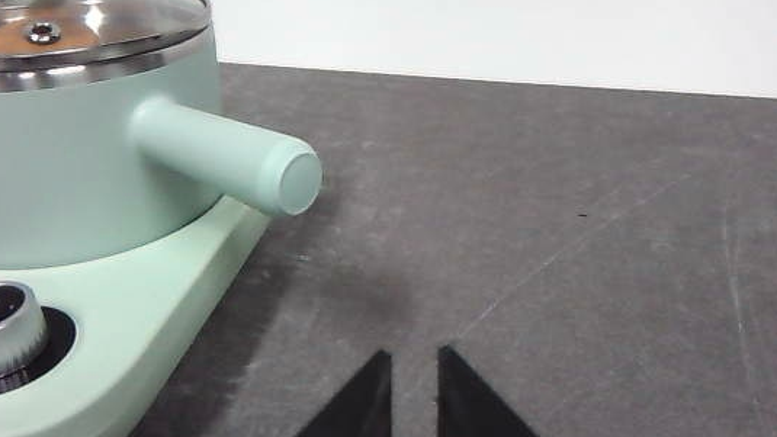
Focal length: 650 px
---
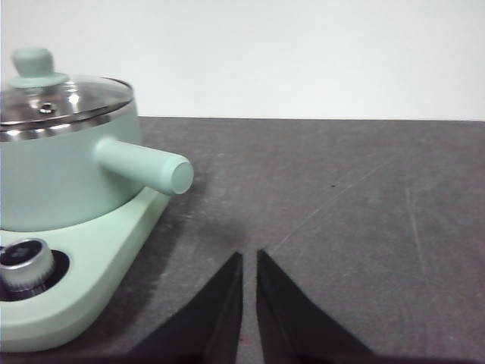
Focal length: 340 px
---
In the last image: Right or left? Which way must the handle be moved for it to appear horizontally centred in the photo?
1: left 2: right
2
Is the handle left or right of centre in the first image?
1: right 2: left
2
